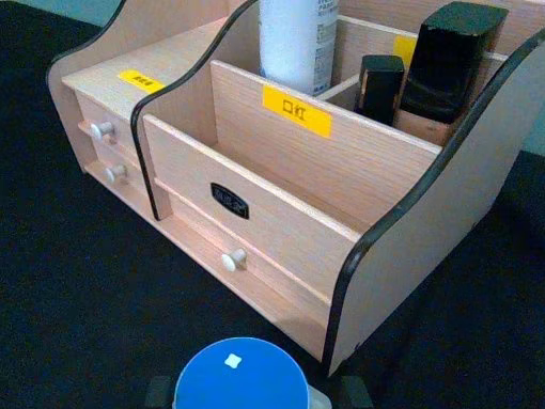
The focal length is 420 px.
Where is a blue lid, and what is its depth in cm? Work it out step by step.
Position in the image: (243, 395)
Edge pixels: (175, 395), (308, 407)
Span in the image = sqrt((308 - 175)^2 + (407 - 395)^2) = 134 px
True span ≈ 5.2 cm
Distance = focal length * true span / span in the image = 420 * 5.2 / 134 = 16.3 cm
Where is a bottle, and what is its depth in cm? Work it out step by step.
Position in the image: (297, 27)
Edge pixels: (261, 47), (333, 47)
Span in the image = 333 - 261 = 72 px
True span ≈ 4.2 cm
Distance = focal length * true span / span in the image = 420 * 4.2 / 72 = 24.5 cm
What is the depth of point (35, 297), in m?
0.280
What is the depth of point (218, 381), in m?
0.169
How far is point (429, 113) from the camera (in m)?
0.200
